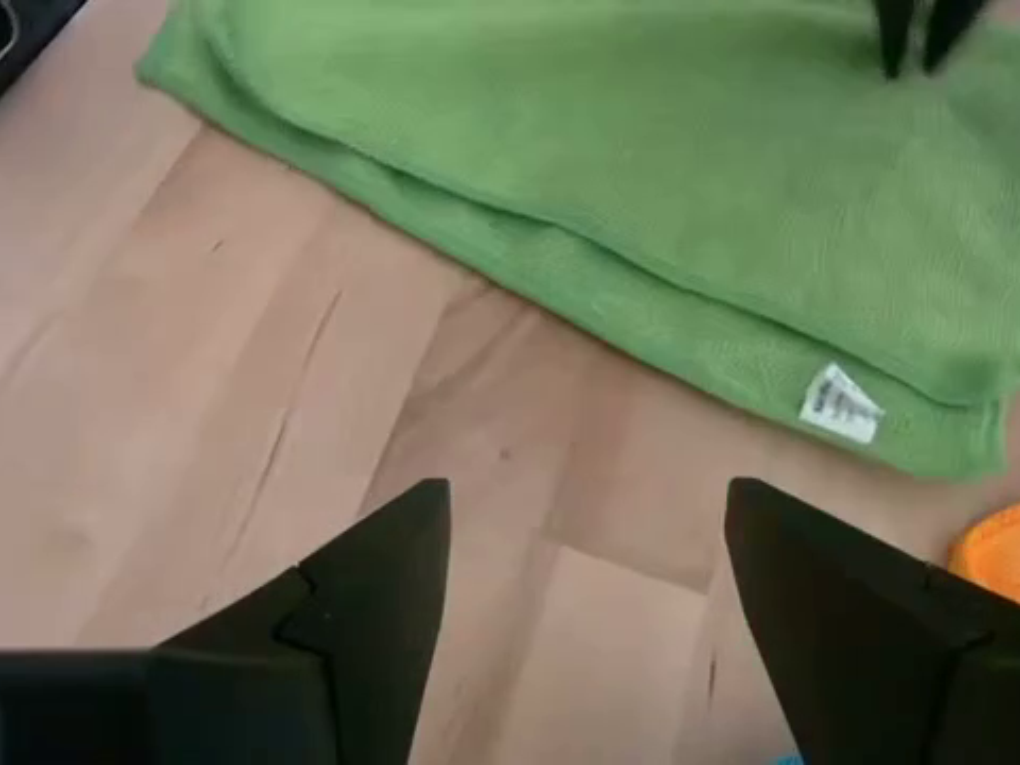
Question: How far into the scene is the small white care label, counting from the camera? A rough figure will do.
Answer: About 8 inches from the camera.

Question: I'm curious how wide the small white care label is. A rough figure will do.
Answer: Maybe 1 inch.

